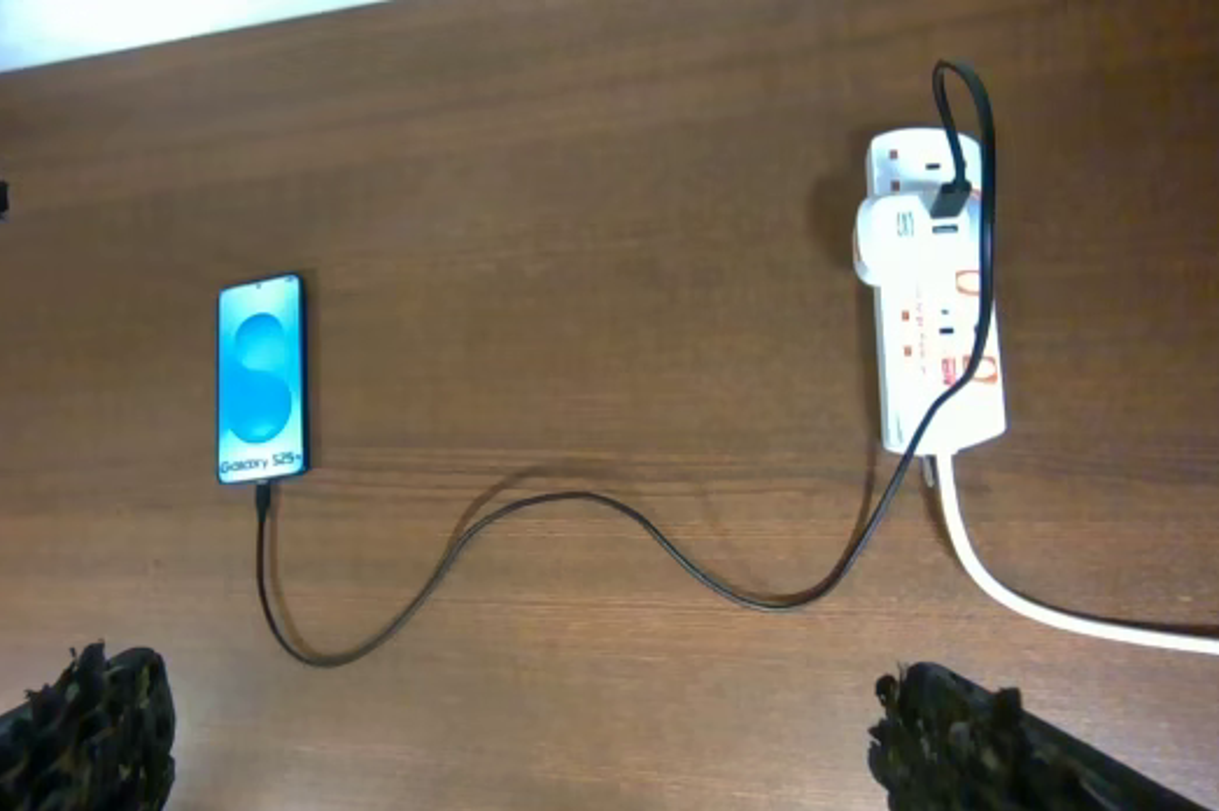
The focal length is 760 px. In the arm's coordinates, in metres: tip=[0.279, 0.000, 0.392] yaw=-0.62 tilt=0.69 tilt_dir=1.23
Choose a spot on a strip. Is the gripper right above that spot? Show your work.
Strip: pixel (933, 315)
Going straight down, the gripper lands at: (680, 613)
Error right in the picture ~ 0.159 m
Error up in the picture ~ 0.178 m
Picture right, in the arm's axes = (cos(yaw), sin(yaw)) = (cos(-0.62), sin(-0.62)) = (0.814, -0.581)
Picture up, in the arm's axes = (-sin(yaw), cos(yaw)) = (0.581, 0.814)
Move = error right * picture right + error up * picture up = 0.159 * (0.814, -0.581) + 0.178 * (0.581, 0.814) = (0.233, 0.053) m
Target = tip + move = (0.279, 0.000) + (0.233, 0.053) = (0.512, 0.053) m
Distance to move = sqrt(0.233**2 + 0.053**2) = 0.239 m
Lined up (within 0.02 m)? 0.239 >= 0.02, so no
